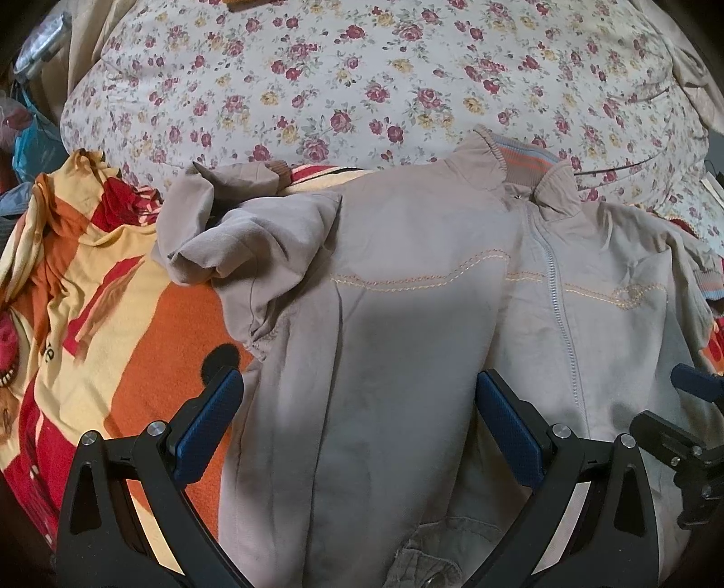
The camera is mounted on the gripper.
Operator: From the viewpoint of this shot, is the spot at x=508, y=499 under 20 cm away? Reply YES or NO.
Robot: YES
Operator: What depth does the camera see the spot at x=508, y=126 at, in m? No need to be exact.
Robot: 0.27
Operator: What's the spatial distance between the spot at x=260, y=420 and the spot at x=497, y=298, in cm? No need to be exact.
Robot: 13
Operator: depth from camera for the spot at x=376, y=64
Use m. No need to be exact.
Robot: 0.26
